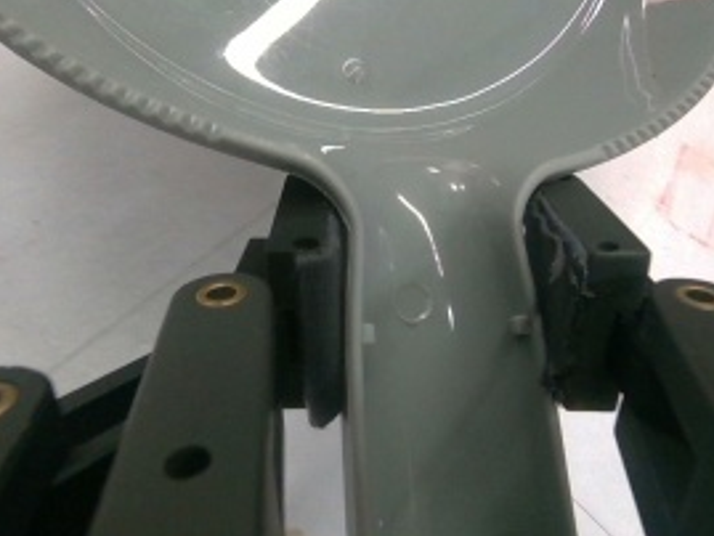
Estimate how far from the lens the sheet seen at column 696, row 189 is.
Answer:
around 22.4 cm
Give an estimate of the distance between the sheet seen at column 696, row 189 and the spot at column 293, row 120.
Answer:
around 19.0 cm
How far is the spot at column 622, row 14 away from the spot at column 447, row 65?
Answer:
around 4.5 cm
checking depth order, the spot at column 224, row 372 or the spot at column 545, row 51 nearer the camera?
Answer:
the spot at column 224, row 372
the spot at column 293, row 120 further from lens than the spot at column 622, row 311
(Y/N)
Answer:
Y
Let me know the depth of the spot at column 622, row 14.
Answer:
around 12.6 cm
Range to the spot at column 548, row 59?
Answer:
around 12.3 cm
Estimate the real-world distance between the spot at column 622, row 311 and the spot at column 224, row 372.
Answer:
around 5.5 cm
